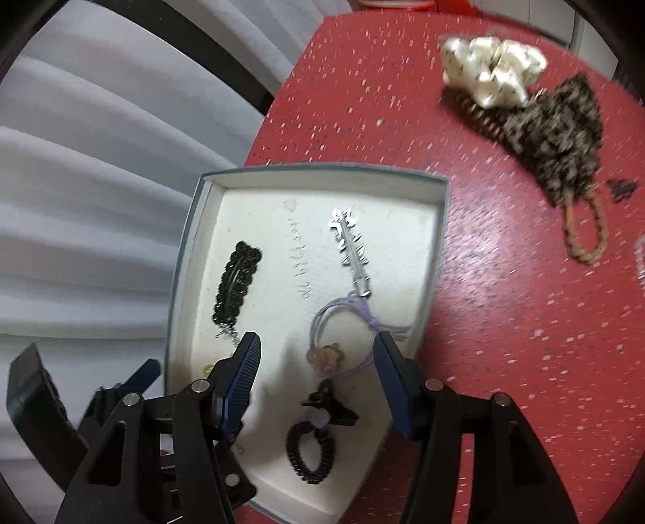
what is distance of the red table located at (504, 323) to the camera The red table located at (504, 323) sits about 125 mm away.
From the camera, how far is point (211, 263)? Depth: 231 mm.
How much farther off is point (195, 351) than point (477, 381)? 104 mm.
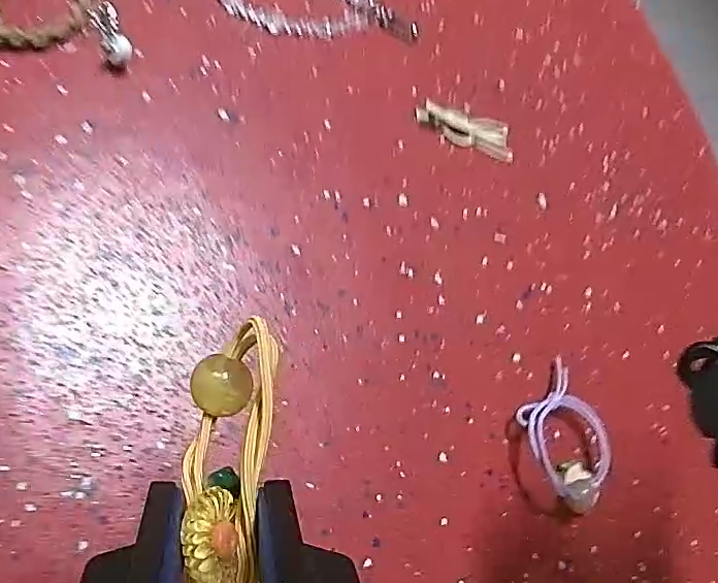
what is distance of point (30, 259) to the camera Point (30, 259) sits about 208 mm away.
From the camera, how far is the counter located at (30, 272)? Depth: 206 mm.
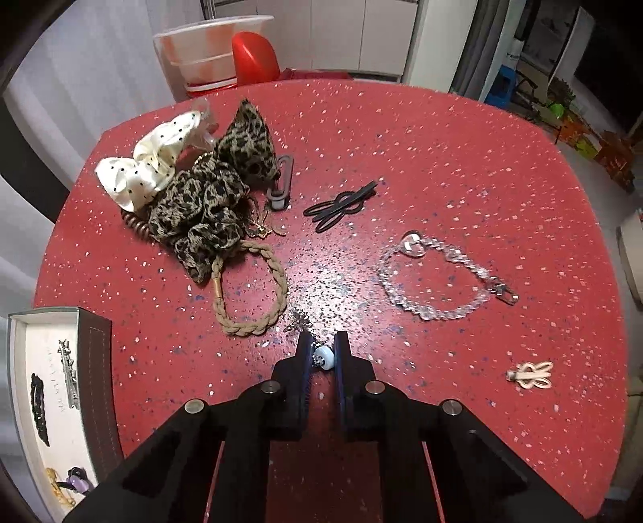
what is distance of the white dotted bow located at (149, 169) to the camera The white dotted bow located at (149, 169) sits about 130 mm away.
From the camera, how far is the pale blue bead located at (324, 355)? Depth: 133 mm.
